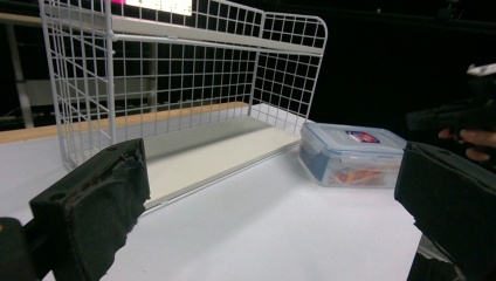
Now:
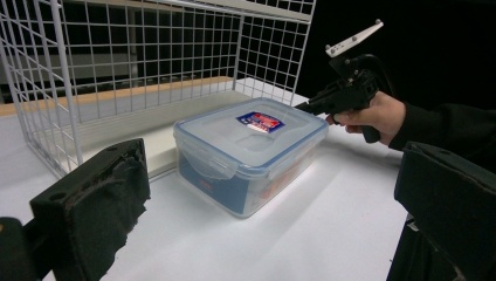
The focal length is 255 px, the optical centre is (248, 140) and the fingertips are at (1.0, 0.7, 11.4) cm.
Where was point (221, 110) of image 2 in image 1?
[236, 135]
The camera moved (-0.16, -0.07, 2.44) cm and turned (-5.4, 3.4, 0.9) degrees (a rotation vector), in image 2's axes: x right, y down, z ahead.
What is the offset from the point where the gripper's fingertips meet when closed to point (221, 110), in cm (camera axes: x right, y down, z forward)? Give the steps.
Match in image 1: (236, 135)
Lens distortion: small
Corrected for the turn = (236, 135) rotated by (5.4, -3.4, -0.9) degrees = (220, 111)
Shift in x = 220 − 221 = -1 px, too small to triangulate
Depth by eye ≈ 32.8 cm
Right of the camera = (x − centre x) × depth ÷ focal length = (221 − 248) × 32.8 ÷ 255 = -3.5 cm
Down from the camera = (y − centre y) × depth ÷ focal length = (110 − 140) × 32.8 ÷ 255 = -3.9 cm
Offset = (right, down, depth) − fingertips = (-3.5, -3.9, 32.8) − (1.0, 0.7, 11.4) = (-4.5, -4.6, 21.4) cm
Would closing now pinch that exact spot? no
